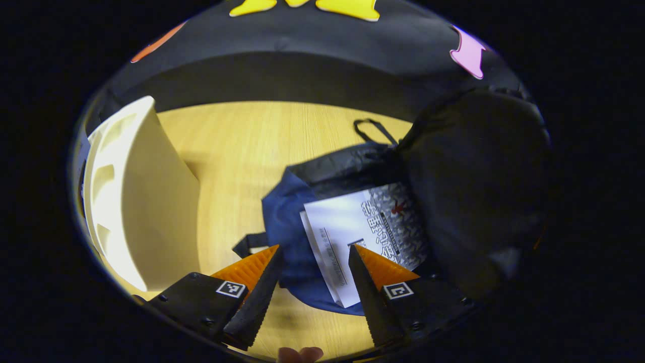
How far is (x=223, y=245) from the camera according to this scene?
0.186 meters

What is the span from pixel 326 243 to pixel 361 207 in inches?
2.39

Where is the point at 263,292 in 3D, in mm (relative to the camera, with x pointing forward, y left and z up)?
(74, 37, -79)

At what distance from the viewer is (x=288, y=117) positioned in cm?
33.8

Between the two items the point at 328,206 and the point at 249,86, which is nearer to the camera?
the point at 328,206

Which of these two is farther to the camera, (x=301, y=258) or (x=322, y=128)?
(x=322, y=128)

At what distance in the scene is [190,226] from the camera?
172 millimetres

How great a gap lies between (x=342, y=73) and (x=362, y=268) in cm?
42.1

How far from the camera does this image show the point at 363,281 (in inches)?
3.43

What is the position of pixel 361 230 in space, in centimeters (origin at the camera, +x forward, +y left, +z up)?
(16.7, -4.3, -6.0)

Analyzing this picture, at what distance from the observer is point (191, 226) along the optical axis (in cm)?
17.4

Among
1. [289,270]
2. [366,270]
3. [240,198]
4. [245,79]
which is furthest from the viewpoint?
[245,79]

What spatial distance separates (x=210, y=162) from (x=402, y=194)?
325mm

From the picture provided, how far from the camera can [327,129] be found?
13.56 inches

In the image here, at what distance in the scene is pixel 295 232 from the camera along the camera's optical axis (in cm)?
18.9

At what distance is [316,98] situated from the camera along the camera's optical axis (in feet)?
1.231

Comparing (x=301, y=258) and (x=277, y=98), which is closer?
(x=301, y=258)

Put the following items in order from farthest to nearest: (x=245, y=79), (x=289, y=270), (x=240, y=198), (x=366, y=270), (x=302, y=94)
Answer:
1. (x=302, y=94)
2. (x=245, y=79)
3. (x=240, y=198)
4. (x=289, y=270)
5. (x=366, y=270)

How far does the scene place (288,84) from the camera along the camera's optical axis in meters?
0.321

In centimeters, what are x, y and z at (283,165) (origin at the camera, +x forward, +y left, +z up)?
(27.3, 6.7, 3.6)

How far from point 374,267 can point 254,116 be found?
1.278 feet

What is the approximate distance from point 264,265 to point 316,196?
0.127 metres

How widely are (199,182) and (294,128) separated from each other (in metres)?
0.228
